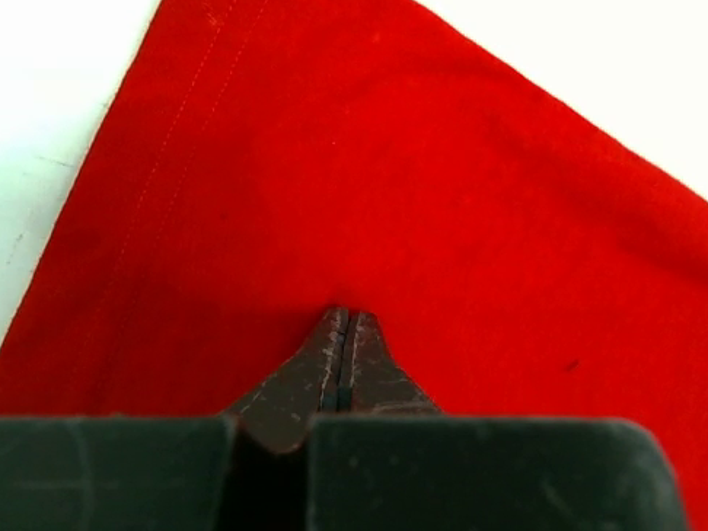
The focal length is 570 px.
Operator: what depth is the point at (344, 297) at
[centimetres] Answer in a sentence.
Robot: By my estimate, the point at (344, 297) is 14.9 cm from the camera.
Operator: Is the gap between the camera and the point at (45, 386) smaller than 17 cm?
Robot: yes
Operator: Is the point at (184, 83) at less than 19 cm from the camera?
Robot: yes
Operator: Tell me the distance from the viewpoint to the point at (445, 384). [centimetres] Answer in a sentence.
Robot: The camera depth at the point at (445, 384) is 15.6 cm.
